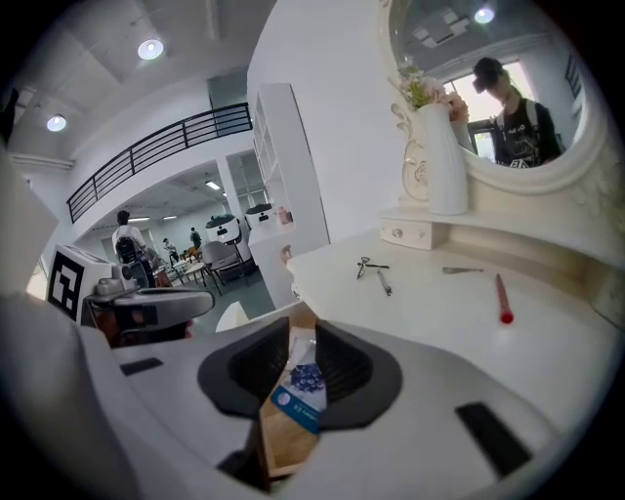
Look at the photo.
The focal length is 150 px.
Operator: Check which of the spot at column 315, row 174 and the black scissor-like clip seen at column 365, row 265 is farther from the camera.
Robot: The spot at column 315, row 174 is deeper.
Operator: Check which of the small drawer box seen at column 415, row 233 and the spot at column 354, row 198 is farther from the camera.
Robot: The spot at column 354, row 198 is deeper.
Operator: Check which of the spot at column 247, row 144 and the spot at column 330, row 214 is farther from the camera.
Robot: The spot at column 247, row 144 is deeper.
